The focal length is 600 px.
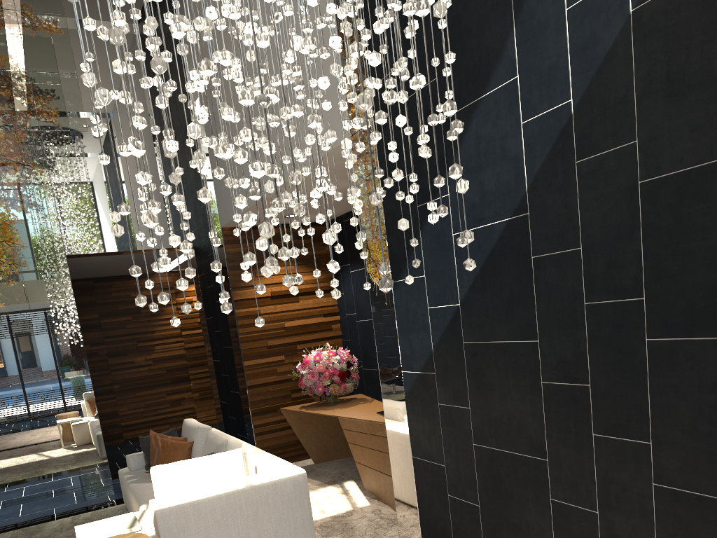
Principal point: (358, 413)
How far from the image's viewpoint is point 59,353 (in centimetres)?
727

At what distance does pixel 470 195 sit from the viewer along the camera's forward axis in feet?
9.66

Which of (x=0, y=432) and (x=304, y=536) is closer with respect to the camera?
(x=304, y=536)

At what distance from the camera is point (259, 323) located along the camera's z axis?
220 centimetres

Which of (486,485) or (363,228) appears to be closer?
(486,485)

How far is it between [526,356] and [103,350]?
29.5ft

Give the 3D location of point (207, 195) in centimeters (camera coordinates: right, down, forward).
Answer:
(-46, -67, 186)

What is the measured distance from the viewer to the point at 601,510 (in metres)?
2.58

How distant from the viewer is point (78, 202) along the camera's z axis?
722 centimetres

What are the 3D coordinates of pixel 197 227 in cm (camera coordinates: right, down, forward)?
(-202, -233, 754)

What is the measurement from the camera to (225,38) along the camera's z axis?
544 centimetres

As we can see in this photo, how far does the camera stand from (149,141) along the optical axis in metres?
7.51

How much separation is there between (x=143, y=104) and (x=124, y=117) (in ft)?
0.96

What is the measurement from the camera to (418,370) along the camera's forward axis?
366 cm

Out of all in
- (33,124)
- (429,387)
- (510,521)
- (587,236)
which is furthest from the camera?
(33,124)

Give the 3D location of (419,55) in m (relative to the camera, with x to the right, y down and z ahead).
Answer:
(0.31, -1.83, 3.08)

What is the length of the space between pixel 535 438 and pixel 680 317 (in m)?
0.93

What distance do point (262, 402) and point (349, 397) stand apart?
1.02 metres

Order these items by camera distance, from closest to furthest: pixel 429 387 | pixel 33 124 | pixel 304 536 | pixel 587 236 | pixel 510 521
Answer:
pixel 587 236 → pixel 510 521 → pixel 429 387 → pixel 304 536 → pixel 33 124

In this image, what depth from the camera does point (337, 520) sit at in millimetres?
5095

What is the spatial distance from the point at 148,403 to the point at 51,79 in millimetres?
5483

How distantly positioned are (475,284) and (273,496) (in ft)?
6.50
